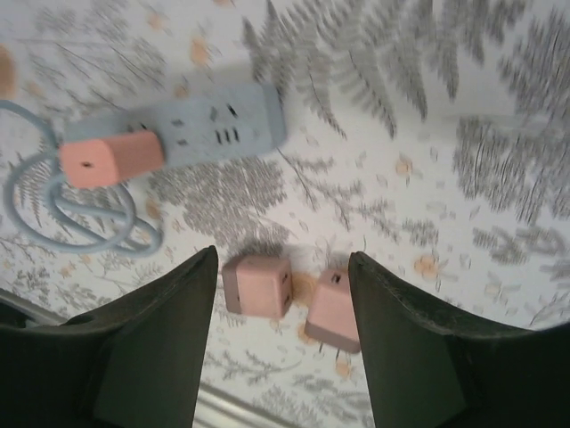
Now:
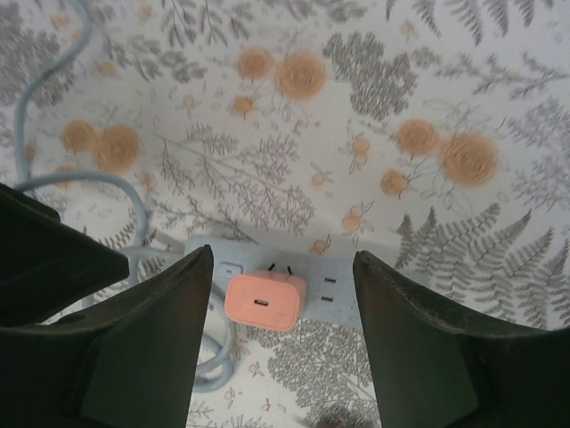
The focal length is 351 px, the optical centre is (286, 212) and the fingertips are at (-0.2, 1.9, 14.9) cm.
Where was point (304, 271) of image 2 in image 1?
[154, 123]
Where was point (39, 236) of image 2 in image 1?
out of view
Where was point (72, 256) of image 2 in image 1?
out of view
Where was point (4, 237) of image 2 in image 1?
out of view
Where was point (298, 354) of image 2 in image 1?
[202, 202]
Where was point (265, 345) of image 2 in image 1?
[175, 203]
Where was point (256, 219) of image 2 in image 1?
[122, 88]
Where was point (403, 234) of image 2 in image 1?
[247, 43]
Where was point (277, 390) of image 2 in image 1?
[199, 238]
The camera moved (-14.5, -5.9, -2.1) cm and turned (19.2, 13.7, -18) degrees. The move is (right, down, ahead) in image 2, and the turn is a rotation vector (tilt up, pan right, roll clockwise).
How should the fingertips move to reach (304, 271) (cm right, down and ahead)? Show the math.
In image 1: (154, 123)
Lens distortion: small
Without the rotation = (154, 123) rotated by (-19.2, -13.7, 18) degrees = (77, 185)
Parallax in x = 77 - 304 = -227 px
Pixels from centre = 77 - 286 = -209 px
Depth = (focal length × move right - pixels from centre × move ahead) / parallax = (351 × (-14.5) - (-209) × (-2.1)) / (-227) = (-5089.5 - 438.9) / (-227) = -5528.4 / (-227) = 24.4 cm
Right of the camera = (x - centre x) × depth / focal length = (304 - 286) × 24.4 / 351 = 1.3 cm
Down from the camera = (y - centre y) × depth / focal length = (271 - 212) × 24.4 / 351 = 4.1 cm
From the fingertips = (right, down, depth) - fingertips = (1.3, 4.1, 24.4) - (-0.2, 1.9, 14.9) = (1.5, 2.2, 9.5) cm
Between the fingers? no
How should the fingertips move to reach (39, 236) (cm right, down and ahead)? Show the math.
In image 1: out of view, so can't triangulate
Depth ≈ 15.0 cm
Right of the camera = (x - centre x) × depth / focal length = (39 - 286) × 15.0 / 351 = -10.6 cm
Down from the camera = (y - centre y) × depth / focal length = (236 - 212) × 15.0 / 351 = 1.0 cm
From the fingertips = (right, down, depth) - fingertips = (-10.6, 1.0, 15.0) - (-0.2, 1.9, 14.9) = (-10.4, -0.9, 0.1) cm
Between the fingers? no
